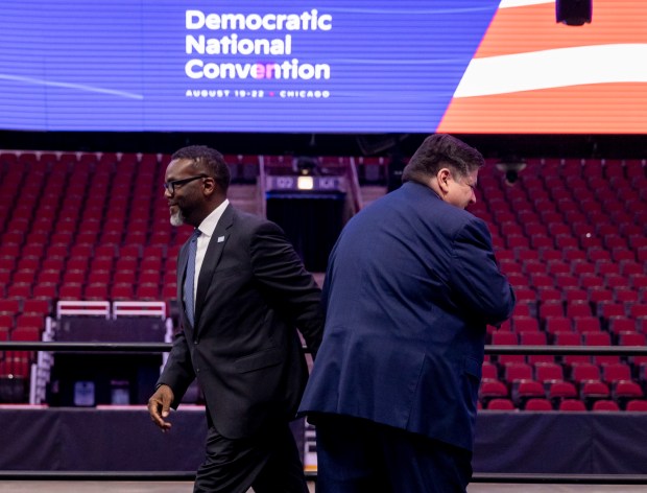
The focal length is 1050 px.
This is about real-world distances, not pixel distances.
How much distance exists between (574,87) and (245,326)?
27.8 ft

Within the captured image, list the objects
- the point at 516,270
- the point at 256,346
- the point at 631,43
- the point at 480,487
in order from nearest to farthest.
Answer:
the point at 256,346
the point at 480,487
the point at 631,43
the point at 516,270

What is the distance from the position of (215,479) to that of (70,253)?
40.0 ft

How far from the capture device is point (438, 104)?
11.0 meters

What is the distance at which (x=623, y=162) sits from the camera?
57.7 feet

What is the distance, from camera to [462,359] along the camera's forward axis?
263cm

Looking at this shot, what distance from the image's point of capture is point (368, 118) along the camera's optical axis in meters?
10.9

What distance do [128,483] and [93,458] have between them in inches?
27.6

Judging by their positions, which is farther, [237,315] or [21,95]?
[21,95]

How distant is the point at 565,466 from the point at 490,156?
9.24 metres

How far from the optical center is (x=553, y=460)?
5410 mm

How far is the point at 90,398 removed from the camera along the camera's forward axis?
37.6ft

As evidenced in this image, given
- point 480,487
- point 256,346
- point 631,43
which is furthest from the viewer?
point 631,43

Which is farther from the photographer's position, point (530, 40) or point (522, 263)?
point (522, 263)

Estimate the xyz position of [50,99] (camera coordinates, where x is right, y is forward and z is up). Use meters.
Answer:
(-2.84, 10.90, 1.53)

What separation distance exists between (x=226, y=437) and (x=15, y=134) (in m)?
11.8

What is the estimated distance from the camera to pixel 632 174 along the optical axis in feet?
56.0

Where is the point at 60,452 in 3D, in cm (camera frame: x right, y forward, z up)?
(-137, 544, -107)

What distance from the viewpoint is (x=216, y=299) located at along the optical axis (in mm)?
3021

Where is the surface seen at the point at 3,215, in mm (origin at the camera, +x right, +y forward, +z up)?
(-4817, 15758, 464)

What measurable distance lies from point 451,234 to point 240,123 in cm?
841

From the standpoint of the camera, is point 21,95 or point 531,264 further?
point 531,264

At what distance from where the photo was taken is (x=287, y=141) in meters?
13.7
